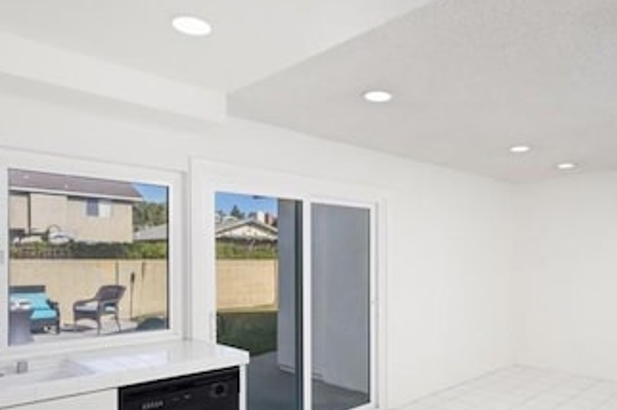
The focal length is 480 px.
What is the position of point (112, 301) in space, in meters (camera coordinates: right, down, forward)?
(-1.15, 0.61, 3.10)

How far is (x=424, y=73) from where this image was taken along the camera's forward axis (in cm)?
267

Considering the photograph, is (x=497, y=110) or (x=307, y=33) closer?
(x=307, y=33)

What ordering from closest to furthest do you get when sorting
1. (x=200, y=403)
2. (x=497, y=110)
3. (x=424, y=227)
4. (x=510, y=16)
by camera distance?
(x=510, y=16) < (x=200, y=403) < (x=497, y=110) < (x=424, y=227)

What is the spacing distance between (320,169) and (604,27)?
239cm

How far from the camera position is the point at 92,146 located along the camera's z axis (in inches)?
121

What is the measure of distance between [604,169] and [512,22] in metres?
3.83

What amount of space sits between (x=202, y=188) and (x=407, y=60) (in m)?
1.62

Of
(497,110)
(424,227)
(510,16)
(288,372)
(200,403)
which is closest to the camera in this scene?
(510,16)

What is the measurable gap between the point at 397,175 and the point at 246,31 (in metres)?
2.60

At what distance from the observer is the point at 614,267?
4911mm

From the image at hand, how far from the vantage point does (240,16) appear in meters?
2.24

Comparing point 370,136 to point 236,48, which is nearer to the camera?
point 236,48

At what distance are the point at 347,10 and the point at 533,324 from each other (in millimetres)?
5018

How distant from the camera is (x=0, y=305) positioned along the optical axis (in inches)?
108

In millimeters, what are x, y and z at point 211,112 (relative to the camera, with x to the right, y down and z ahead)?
(-547, -532, 3202)

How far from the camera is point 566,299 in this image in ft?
17.5

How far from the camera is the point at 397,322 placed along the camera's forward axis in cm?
449

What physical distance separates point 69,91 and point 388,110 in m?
1.79

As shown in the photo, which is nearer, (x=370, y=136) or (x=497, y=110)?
(x=497, y=110)

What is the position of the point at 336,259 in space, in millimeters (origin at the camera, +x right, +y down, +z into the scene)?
(288, 527, 4473)

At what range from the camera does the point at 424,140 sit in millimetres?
4073

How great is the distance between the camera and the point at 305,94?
10.2 feet
